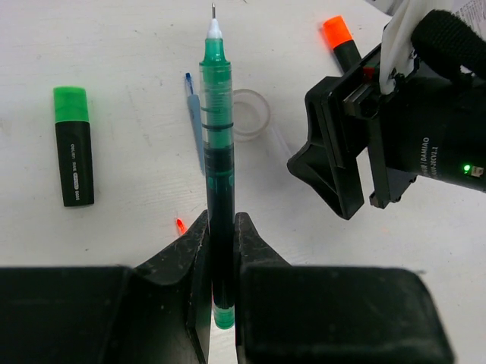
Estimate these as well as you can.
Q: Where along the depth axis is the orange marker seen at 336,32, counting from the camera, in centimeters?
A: It's about 34.1 cm away.
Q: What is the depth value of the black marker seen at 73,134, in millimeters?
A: Its depth is about 254 mm.
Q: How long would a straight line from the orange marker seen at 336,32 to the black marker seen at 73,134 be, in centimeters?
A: Looks like 30.1 cm.
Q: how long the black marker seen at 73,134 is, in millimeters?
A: I'd say 105 mm.
